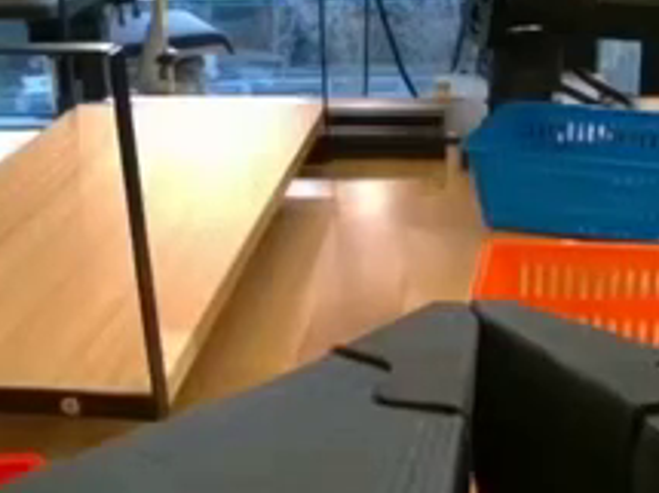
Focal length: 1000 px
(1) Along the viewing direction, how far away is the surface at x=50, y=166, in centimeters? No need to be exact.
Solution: The depth is 70 cm.
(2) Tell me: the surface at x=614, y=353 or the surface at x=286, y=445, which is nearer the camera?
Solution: The surface at x=286, y=445 is closer.
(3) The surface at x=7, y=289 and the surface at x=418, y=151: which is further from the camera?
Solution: The surface at x=418, y=151 is further.
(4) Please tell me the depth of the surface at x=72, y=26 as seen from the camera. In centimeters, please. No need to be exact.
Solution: The depth is 223 cm.
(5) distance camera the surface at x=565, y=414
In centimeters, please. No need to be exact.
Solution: Its depth is about 8 cm.
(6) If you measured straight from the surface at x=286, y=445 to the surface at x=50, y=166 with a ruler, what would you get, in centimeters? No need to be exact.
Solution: About 67 cm, straight-line.
